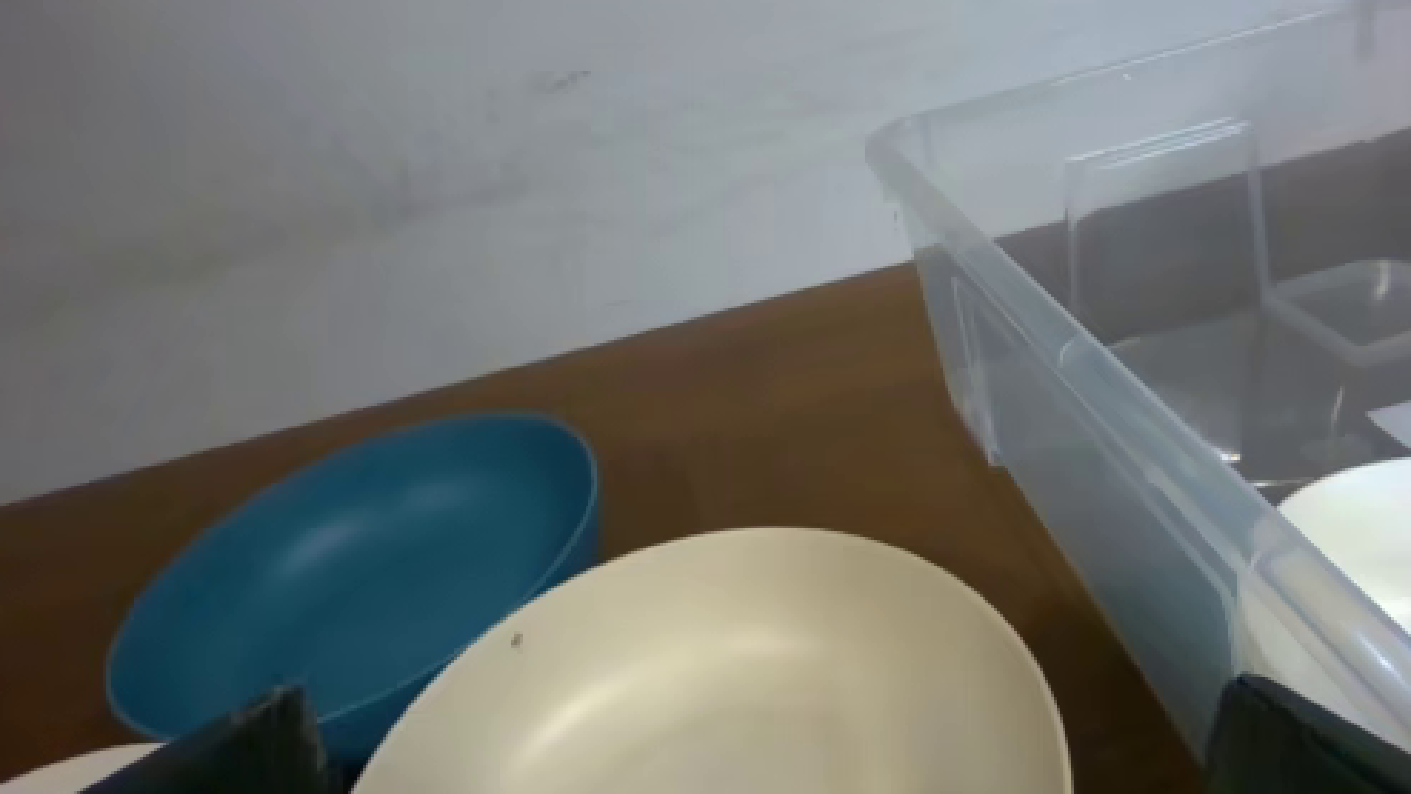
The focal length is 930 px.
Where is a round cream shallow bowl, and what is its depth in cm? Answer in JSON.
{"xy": [746, 732], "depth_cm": 31.3}
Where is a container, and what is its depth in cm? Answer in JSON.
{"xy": [1303, 241], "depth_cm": 46.8}
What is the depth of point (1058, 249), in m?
0.454
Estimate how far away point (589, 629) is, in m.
0.326
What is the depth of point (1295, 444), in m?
0.375
